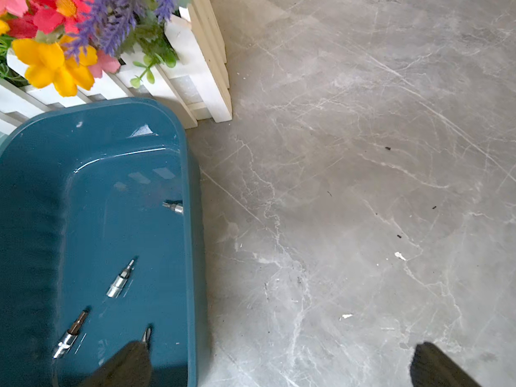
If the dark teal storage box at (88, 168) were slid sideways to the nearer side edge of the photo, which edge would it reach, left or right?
Left
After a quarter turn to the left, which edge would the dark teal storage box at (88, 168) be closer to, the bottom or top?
Bottom
